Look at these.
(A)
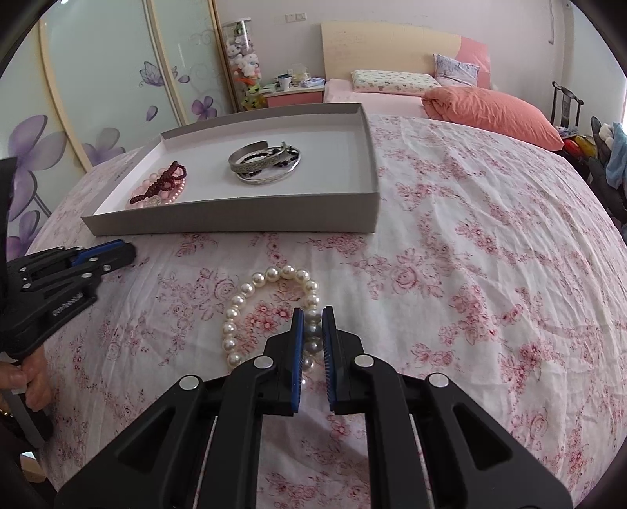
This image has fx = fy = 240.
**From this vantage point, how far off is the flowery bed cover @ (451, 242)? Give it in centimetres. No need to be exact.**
15

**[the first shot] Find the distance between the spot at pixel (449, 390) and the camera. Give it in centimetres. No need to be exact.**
6

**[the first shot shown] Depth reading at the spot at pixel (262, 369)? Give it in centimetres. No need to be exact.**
7

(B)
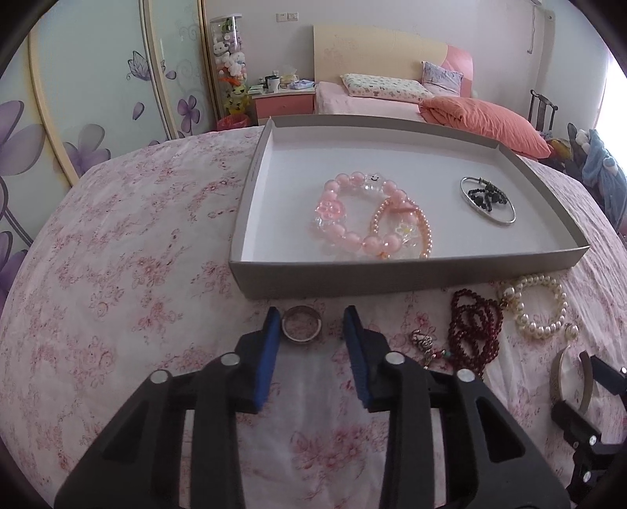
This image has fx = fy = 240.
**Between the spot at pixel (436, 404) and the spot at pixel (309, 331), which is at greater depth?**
spot at pixel (309, 331)

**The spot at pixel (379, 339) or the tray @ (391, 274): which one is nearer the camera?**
spot at pixel (379, 339)

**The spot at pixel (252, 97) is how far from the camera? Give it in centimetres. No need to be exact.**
146

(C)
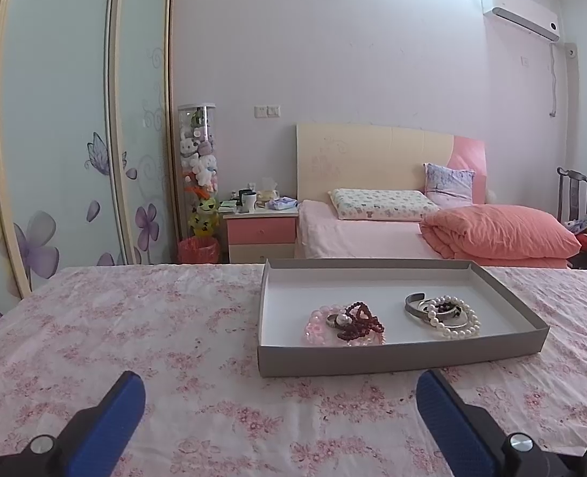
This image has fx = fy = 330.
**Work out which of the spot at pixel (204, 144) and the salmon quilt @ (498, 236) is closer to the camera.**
salmon quilt @ (498, 236)

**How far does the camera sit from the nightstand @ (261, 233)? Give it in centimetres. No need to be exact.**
208

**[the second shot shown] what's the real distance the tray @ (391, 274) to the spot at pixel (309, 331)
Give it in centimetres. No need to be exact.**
5

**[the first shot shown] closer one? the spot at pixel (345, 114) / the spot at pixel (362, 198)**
spot at pixel (362, 198)

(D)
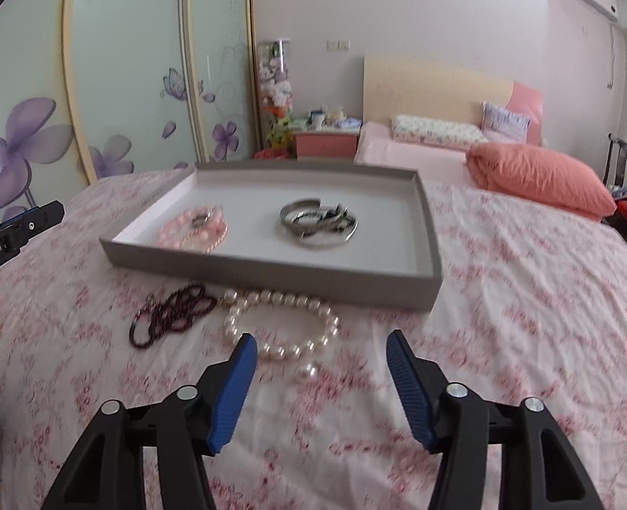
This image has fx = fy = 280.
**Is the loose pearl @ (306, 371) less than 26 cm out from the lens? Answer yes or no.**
Yes.

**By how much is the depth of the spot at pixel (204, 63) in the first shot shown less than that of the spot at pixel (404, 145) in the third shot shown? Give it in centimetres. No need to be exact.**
94

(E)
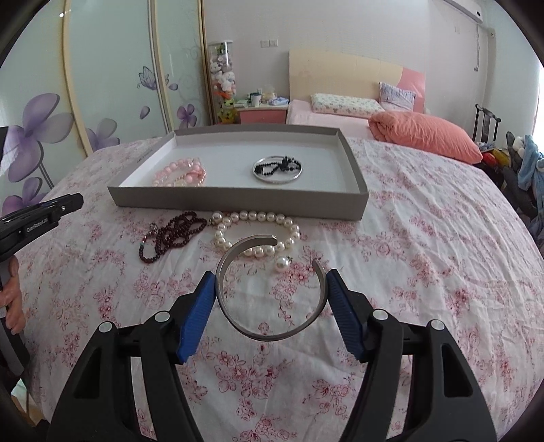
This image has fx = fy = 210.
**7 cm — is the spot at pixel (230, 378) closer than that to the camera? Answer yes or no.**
No.

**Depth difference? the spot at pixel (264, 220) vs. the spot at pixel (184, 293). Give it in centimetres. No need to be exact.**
6

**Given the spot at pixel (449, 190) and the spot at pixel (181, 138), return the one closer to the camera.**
spot at pixel (449, 190)

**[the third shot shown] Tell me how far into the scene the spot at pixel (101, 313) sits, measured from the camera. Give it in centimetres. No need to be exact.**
38

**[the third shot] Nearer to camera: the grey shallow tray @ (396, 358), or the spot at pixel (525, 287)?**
grey shallow tray @ (396, 358)

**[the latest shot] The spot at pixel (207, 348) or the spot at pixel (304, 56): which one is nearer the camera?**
spot at pixel (207, 348)

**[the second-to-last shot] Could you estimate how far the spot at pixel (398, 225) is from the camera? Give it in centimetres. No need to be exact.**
28

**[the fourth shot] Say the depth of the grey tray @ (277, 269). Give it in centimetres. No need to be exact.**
19

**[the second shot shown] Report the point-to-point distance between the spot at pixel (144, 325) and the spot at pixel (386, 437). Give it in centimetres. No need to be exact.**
15

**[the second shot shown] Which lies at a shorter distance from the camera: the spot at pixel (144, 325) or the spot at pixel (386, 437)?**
spot at pixel (386, 437)

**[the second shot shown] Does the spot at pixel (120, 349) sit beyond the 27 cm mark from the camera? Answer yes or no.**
No.

